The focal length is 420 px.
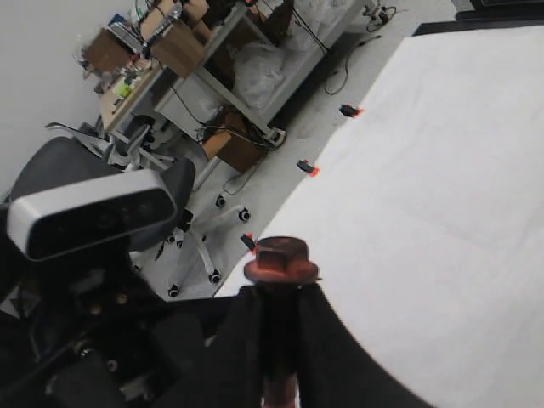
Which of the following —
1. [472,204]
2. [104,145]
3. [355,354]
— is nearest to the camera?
[355,354]

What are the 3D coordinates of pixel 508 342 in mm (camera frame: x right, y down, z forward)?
(203, 137, 368)

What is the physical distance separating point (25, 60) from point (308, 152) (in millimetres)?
2548

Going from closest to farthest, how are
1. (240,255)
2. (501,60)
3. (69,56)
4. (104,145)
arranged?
(501,60), (240,255), (104,145), (69,56)

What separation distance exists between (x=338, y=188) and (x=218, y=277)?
5.621ft

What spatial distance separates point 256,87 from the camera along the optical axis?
2671mm

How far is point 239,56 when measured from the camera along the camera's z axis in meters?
2.958

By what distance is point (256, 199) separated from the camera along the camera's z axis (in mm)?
2453

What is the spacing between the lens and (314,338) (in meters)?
0.087

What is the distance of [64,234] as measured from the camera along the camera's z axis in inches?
6.75

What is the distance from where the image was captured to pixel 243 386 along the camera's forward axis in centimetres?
7.0

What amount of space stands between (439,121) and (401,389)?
56.7 centimetres

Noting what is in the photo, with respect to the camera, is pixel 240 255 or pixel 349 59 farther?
pixel 349 59

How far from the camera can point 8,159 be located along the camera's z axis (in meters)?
3.528

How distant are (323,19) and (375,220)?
7.649ft

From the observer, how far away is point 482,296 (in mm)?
408

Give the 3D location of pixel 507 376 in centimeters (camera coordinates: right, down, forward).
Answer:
(19.5, 16.0, 35.4)

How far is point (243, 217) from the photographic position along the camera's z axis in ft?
7.942

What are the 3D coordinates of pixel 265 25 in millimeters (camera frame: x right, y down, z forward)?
(-78, -1202, 3154)

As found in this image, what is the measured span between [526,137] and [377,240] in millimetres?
206

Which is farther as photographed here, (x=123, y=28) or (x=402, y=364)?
(x=123, y=28)

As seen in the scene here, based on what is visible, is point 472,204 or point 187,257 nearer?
point 472,204

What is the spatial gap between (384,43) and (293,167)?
2.886ft
